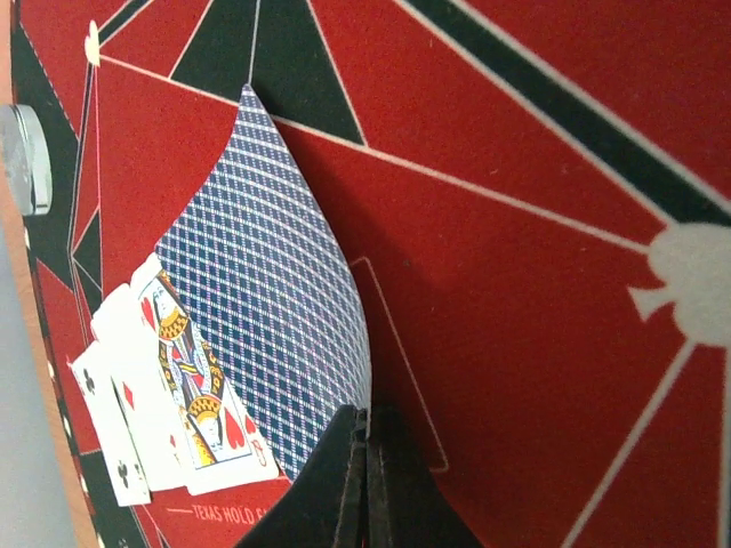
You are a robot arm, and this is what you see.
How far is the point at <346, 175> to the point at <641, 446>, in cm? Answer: around 6.8cm
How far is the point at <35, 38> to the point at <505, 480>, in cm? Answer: around 27.0cm
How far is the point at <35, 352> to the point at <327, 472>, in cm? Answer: around 39.5cm
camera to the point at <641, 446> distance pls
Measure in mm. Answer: around 62mm
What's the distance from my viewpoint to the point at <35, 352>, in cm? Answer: around 35.7cm
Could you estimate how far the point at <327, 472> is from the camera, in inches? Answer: around 2.5in
